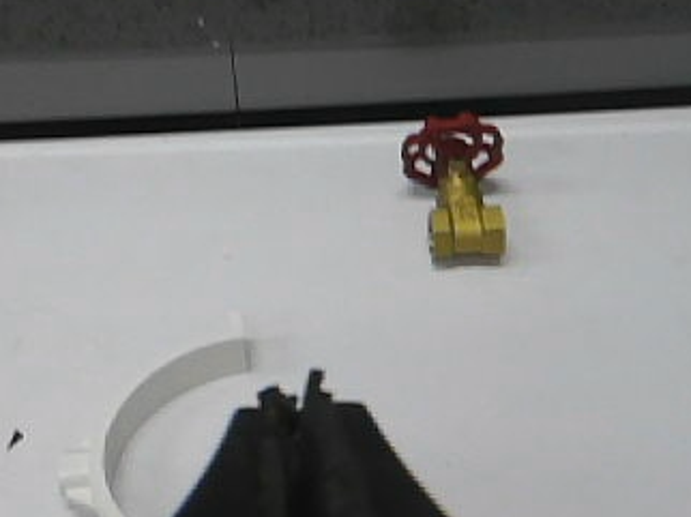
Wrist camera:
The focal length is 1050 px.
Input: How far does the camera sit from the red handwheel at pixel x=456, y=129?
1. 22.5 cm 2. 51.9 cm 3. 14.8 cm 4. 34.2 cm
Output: 2.
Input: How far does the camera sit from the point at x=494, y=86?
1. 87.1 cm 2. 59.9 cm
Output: 2.
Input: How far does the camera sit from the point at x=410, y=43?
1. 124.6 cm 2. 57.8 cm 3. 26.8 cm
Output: 2.
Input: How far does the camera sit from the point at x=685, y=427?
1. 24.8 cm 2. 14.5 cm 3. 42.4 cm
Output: 3.
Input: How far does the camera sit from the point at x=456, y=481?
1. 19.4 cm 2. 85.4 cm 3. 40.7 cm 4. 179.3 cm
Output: 3.
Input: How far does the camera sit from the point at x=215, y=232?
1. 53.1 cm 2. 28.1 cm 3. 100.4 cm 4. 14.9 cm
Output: 1.
